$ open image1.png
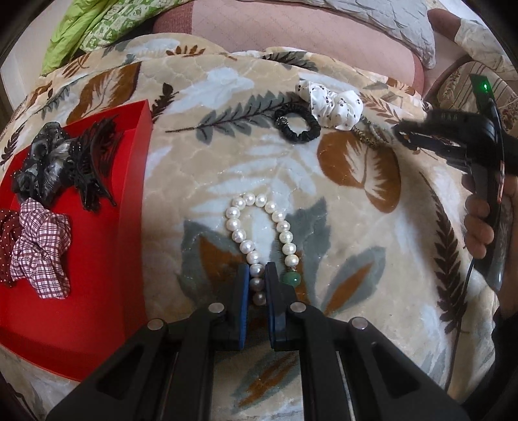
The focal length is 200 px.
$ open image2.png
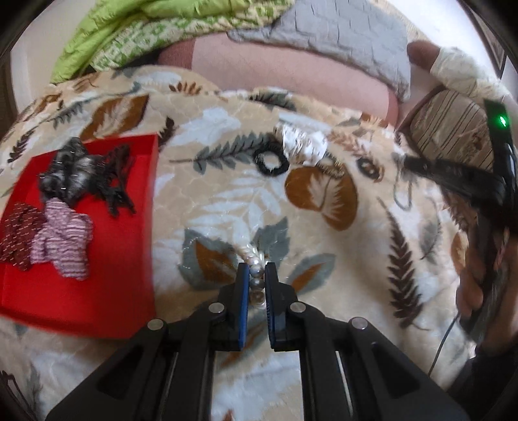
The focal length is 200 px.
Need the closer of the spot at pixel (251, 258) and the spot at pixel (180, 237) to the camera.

The spot at pixel (251, 258)

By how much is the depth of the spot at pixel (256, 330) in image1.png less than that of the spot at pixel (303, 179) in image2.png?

16.9 cm

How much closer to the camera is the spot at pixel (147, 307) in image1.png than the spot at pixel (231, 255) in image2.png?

8.1 cm

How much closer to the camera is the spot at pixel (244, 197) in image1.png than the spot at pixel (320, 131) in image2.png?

22.7 cm

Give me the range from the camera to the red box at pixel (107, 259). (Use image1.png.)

Approx. 11.2 cm

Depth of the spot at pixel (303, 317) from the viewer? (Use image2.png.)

Approx. 7.2 cm

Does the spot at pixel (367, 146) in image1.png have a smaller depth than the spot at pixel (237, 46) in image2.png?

Yep

